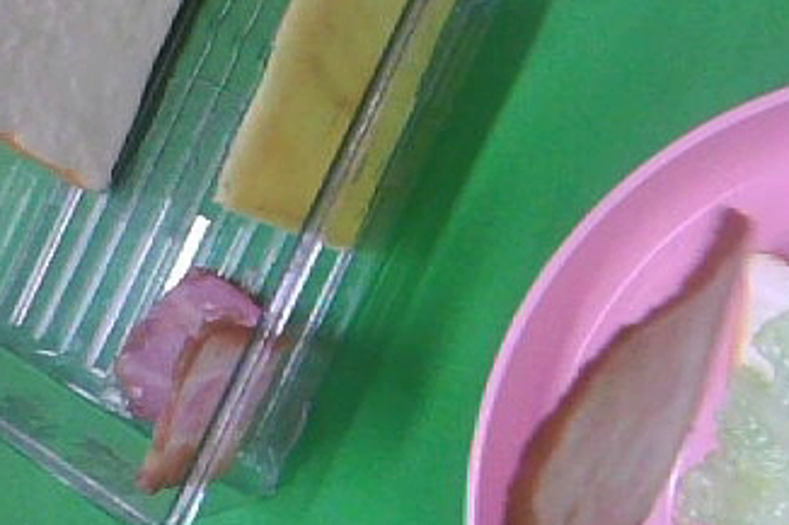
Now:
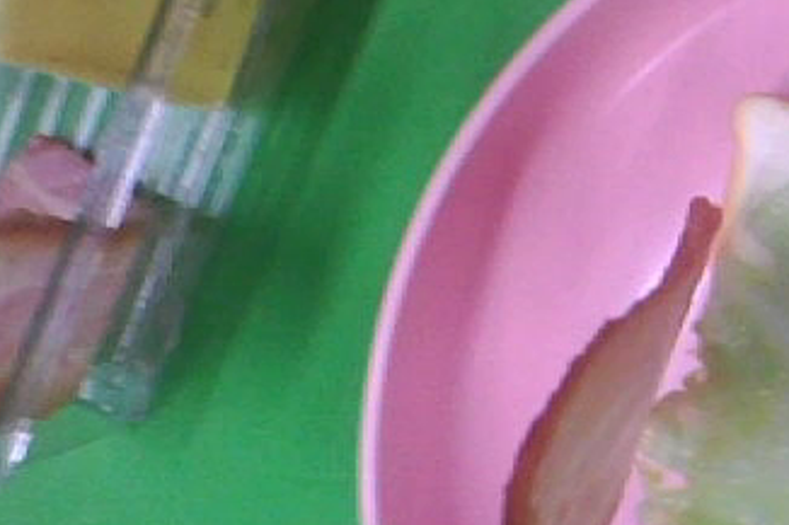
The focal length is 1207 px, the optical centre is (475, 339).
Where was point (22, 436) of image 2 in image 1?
[200, 494]
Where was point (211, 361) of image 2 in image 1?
[326, 447]
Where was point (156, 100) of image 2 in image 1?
[318, 241]
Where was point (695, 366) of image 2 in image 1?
[715, 446]
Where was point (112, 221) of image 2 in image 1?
[278, 330]
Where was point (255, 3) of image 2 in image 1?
[382, 175]
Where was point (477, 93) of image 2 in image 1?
[546, 245]
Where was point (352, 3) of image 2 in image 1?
[449, 176]
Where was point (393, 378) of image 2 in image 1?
[488, 452]
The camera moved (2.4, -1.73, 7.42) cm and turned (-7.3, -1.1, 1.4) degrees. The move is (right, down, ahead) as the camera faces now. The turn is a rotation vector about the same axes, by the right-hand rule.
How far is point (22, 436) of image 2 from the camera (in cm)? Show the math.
In image 1: (200, 494)
Lens distortion: small
Without the rotation = (200, 494) rotated by (7.3, 1.1, -1.4) degrees = (228, 345)
Parallax in x = 228 − 22 = 206 px
Pixels from centre = 228 − 475 = -247 px
Depth = (focal length × move right − pixels from centre × move ahead) ÷ parallax = (1207 × 2.4 − (-247) × 7.42) ÷ 206 = (2896.8 − (-1832.74)) ÷ 206 = 4729.54 ÷ 206 = 23.0 cm
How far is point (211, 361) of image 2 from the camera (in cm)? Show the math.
In image 1: (326, 447)
Lens distortion: small
Without the rotation = (326, 447) rotated by (7.3, 1.1, -1.4) degrees = (351, 296)
Parallax in x = 351 − 211 = 140 px
Pixels from centre = 351 − 475 = -124 px
Depth = (focal length × move right − pixels from centre × move ahead) ÷ parallax = (1207 × 2.4 − (-124) × 7.42) ÷ 140 = (2896.8 − (-920.08)) ÷ 140 = 3816.88 ÷ 140 = 27.3 cm
